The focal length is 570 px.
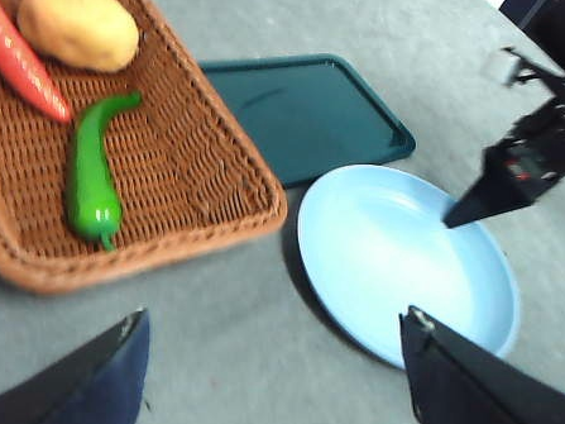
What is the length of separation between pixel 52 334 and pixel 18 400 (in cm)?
27.2

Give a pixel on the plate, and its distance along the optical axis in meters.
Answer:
(394, 255), 0.510 meters

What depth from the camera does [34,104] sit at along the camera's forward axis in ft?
1.363

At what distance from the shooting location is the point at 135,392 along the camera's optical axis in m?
0.118

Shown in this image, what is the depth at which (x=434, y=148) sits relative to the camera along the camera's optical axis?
2.151 feet

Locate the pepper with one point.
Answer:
[92,172]

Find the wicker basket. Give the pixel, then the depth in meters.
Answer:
(244, 177), 0.416 meters

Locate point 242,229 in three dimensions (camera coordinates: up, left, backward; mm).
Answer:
(-11, 26, -371)

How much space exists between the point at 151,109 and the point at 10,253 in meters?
0.208

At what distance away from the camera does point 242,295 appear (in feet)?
1.356

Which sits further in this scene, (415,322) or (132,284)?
(132,284)

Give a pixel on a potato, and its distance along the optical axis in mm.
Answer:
[80,23], 435 mm

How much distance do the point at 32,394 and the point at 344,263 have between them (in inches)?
15.64

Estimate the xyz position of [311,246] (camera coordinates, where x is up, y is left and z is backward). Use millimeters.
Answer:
(-28, -23, -462)

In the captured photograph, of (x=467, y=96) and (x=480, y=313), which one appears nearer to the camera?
(x=480, y=313)

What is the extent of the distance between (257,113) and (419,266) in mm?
210

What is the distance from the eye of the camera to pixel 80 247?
370 millimetres

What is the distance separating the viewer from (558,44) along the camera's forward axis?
41.7 centimetres

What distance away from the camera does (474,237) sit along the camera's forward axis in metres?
0.541

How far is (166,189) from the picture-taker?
17.11 inches

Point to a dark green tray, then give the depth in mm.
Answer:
[300,110], 589 mm

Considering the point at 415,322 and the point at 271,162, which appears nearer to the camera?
the point at 415,322
